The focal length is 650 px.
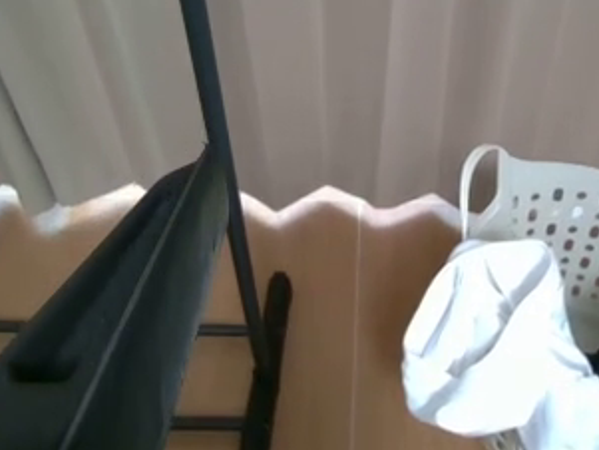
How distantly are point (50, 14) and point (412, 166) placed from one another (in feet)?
2.11

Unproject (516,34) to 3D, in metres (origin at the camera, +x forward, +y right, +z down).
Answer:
(0.969, 0.341, -0.300)

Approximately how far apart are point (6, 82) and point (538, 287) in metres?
0.88

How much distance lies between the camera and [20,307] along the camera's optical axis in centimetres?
119.6

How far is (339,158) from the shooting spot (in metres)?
1.25

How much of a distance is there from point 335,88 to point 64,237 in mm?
585

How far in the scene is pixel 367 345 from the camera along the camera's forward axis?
108.5cm

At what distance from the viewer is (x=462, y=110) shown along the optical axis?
43.65 inches

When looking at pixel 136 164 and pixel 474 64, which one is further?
pixel 136 164

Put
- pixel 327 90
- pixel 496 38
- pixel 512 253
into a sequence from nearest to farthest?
pixel 512 253 → pixel 496 38 → pixel 327 90

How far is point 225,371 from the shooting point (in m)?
1.07

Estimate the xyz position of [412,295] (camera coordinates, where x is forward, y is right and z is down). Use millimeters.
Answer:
(1148, 206, 127)

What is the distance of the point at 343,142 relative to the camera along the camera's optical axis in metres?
1.22

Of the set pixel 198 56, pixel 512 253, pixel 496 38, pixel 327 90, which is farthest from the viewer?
pixel 327 90

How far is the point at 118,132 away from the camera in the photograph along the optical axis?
1236 mm

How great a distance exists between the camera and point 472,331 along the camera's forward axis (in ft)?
2.33

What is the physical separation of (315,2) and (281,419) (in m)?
0.65

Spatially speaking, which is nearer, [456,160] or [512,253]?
[512,253]

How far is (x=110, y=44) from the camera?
106.7 cm

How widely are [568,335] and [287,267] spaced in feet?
1.91

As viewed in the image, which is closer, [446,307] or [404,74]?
[446,307]

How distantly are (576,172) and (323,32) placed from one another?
47.1 centimetres

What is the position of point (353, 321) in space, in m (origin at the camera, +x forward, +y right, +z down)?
(1.119, 0.097, 0.166)
